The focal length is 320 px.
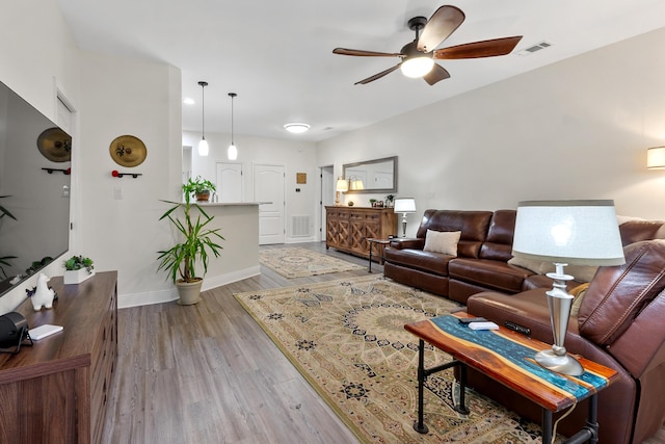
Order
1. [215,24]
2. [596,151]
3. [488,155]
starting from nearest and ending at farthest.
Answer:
[215,24] → [596,151] → [488,155]

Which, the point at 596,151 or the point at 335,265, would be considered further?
the point at 335,265

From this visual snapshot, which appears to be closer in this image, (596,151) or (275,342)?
(275,342)

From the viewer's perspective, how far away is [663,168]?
9.27 feet

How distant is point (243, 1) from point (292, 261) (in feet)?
13.7

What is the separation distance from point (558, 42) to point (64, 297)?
4.44 meters

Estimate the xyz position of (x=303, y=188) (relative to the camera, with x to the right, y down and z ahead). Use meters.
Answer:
(-0.76, -0.88, 8.57)

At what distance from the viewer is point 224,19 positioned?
273 cm

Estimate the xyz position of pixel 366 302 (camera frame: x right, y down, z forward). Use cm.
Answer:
(38, 90, 364)

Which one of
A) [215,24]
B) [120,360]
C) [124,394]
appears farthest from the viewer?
[215,24]

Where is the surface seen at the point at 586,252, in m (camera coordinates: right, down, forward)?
(0.89, 0.11, 1.14)

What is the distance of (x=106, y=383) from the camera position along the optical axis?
5.67 ft

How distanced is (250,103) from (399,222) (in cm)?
322

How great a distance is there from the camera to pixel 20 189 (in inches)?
50.4

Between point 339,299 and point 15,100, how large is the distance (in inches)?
122

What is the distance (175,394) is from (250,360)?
549 millimetres

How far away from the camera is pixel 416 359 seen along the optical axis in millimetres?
2355

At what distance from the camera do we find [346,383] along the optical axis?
2.07m

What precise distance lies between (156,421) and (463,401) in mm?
1671

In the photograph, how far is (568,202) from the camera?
1.18 m

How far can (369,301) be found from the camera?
368 centimetres

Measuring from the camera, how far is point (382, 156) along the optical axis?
248 inches

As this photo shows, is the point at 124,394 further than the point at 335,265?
No
